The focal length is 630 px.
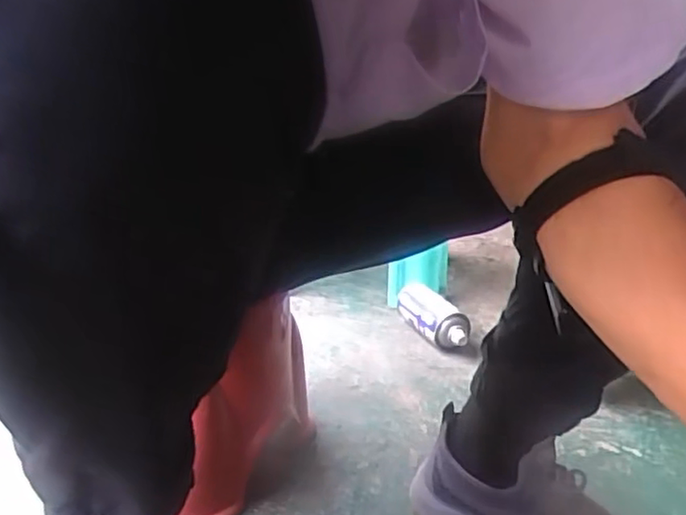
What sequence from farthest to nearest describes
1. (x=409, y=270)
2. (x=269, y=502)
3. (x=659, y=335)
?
1. (x=409, y=270)
2. (x=269, y=502)
3. (x=659, y=335)

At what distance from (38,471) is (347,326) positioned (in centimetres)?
77.6

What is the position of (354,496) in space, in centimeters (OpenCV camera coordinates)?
(1.2, 23.8, 63.3)

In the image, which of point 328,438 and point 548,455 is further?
point 328,438

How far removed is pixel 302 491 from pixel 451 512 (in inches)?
6.17

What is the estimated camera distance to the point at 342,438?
2.406 ft

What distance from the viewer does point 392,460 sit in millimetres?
692

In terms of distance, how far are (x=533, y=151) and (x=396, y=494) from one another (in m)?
0.429

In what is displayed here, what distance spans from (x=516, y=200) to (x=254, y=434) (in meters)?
0.389

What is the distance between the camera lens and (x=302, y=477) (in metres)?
0.665

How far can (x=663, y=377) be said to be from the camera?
0.271m

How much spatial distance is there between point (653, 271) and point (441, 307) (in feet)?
2.325

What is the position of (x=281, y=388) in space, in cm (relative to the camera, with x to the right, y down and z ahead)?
(-6.5, 13.7, 66.6)

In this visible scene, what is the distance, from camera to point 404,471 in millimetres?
678

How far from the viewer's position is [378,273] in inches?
48.67

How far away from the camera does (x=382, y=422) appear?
769 millimetres

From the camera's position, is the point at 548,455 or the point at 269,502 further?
the point at 269,502

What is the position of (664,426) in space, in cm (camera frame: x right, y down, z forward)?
(39.9, 21.0, 78.6)

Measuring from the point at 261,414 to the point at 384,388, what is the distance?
10.42 inches

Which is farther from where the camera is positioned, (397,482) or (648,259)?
(397,482)

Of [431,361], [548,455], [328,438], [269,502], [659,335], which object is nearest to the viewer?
[659,335]

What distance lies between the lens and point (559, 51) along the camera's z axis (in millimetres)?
284

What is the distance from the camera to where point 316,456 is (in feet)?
2.286
